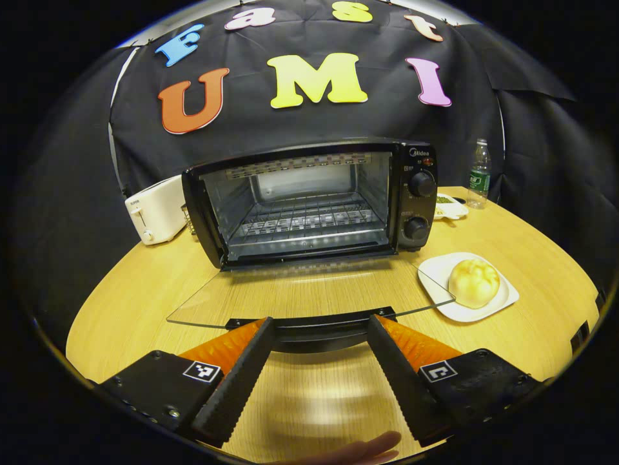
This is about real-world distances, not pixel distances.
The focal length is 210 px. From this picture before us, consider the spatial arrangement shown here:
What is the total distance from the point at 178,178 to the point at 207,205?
37.9cm

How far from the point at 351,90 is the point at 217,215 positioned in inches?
25.24

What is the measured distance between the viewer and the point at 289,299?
25.5 cm

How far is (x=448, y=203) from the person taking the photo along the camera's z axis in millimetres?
414

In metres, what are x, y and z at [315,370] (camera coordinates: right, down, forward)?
(0.003, 0.155, 0.162)

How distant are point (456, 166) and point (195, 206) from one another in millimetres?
882

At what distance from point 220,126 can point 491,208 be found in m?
0.899

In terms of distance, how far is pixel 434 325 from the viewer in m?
0.178

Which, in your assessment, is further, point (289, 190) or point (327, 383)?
point (289, 190)

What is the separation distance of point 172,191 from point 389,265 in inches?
22.15

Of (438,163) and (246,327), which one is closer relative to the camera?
(246,327)

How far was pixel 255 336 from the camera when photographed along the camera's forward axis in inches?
4.54

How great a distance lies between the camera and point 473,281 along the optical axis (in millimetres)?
178

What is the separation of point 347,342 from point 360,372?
0.059 meters

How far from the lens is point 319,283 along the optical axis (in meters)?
0.276

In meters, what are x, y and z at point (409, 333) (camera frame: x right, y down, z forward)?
(0.063, 0.073, 0.106)

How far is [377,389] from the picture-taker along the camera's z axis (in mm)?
130

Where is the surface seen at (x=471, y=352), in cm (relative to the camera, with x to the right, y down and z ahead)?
(8.0, 6.9, 6.1)

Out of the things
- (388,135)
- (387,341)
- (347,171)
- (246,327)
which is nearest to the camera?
(387,341)

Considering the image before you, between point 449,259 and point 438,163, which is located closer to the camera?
point 449,259

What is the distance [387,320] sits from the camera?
0.420 ft

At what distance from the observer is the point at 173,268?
0.347m

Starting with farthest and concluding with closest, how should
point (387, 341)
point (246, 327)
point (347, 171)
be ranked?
point (347, 171) > point (246, 327) > point (387, 341)
